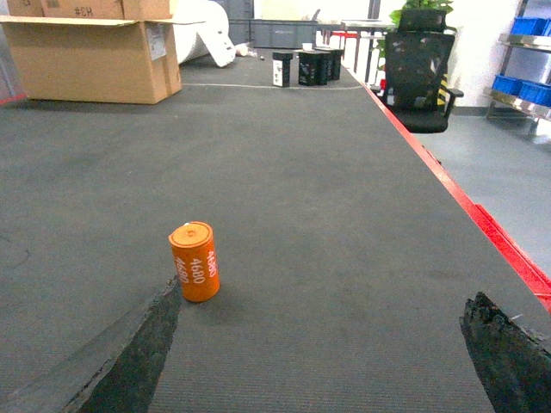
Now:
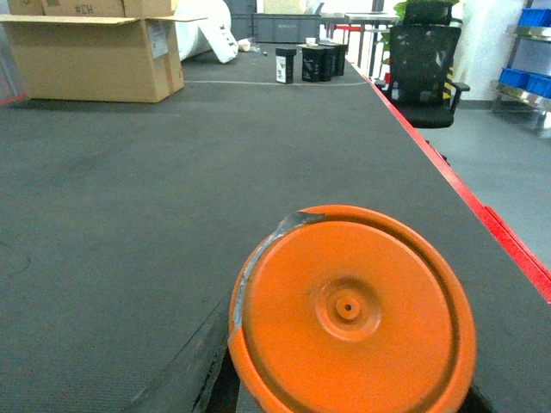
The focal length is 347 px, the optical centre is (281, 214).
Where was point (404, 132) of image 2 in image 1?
[398, 135]
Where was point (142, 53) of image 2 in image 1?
[141, 55]
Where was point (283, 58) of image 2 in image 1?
[280, 62]
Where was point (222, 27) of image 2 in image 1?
[220, 32]
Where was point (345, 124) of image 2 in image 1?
[341, 126]
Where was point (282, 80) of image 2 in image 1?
[279, 83]
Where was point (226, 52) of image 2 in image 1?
[224, 57]
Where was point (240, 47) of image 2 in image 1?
[238, 52]
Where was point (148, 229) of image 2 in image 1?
[146, 224]
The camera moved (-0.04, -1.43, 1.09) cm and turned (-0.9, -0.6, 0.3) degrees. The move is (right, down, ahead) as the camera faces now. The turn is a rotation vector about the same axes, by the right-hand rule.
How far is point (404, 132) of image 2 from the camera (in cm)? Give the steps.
Same point in image 1: (398, 135)
Lens distortion: small
With the camera's turn undone = (398, 135) rotated by (0.9, 0.6, -0.3) degrees = (402, 128)
Disparity in y = 128 - 132 = -4 px, too small to triangulate
Depth ≈ 92.1 cm
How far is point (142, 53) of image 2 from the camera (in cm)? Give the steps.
Same point in image 1: (141, 55)
Lens distortion: small
With the camera's turn undone = (141, 55) rotated by (0.9, 0.6, -0.3) degrees = (143, 50)
Disparity in y = 50 - 53 = -3 px, too small to triangulate
Depth ≈ 105.7 cm
